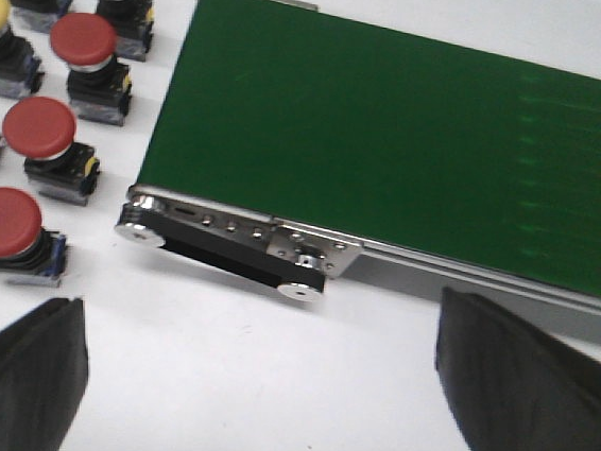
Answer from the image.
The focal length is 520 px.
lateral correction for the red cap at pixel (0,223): left
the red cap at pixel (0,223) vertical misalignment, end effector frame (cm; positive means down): 3
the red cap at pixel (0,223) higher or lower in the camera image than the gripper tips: higher
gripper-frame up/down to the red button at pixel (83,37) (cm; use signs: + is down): -6
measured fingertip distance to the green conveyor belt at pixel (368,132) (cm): 22
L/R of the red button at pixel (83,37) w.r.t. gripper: left
